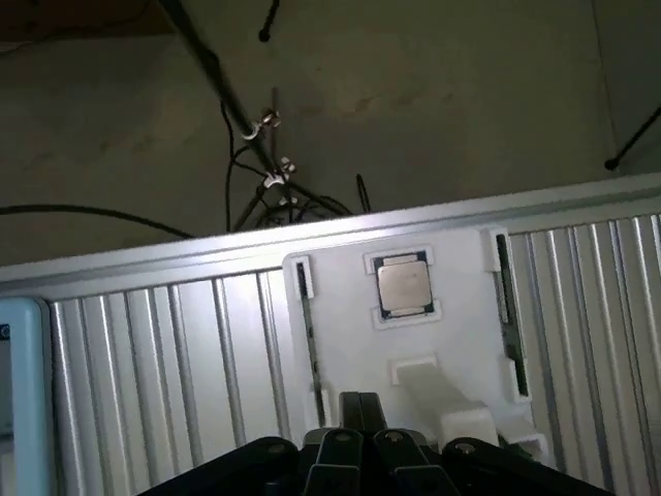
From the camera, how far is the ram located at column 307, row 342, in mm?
Roughly 324 mm from the viewpoint.
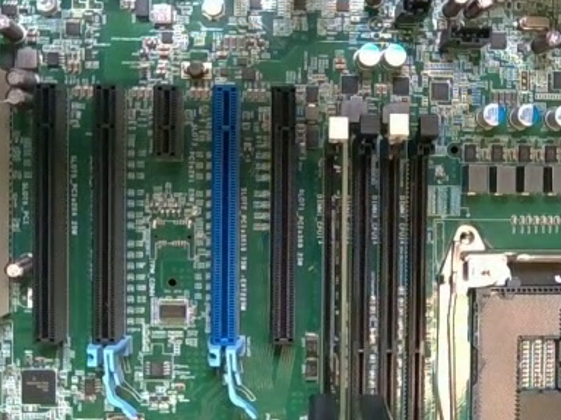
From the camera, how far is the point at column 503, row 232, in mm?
Roughly 211 mm from the viewpoint.
